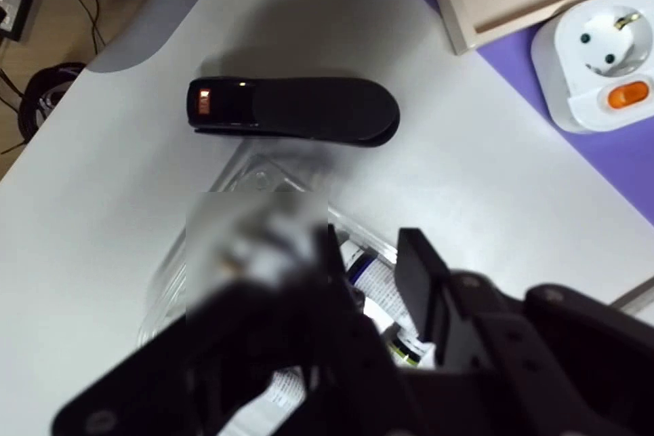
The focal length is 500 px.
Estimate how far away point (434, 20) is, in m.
0.324
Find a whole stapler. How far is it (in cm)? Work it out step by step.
Pixel: (294, 110)
Edges: (186, 97), (399, 115)
Apparent span = sqrt((399 - 186)^2 + (115 - 97)^2) = 214 px
Real span: about 12.9 cm
Distance = focal length * real span / apparent span = 500 * 12.9 / 214 = 30.1 cm
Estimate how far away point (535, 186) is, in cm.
32.8
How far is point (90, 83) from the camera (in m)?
0.351
